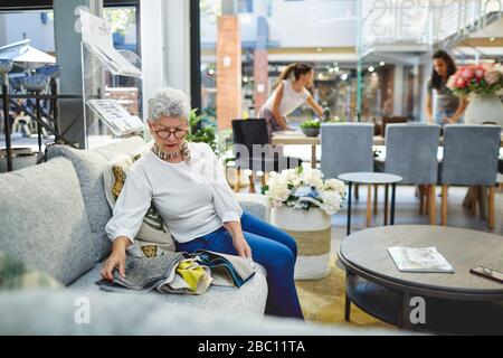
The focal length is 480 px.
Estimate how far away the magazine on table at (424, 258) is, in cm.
201.6
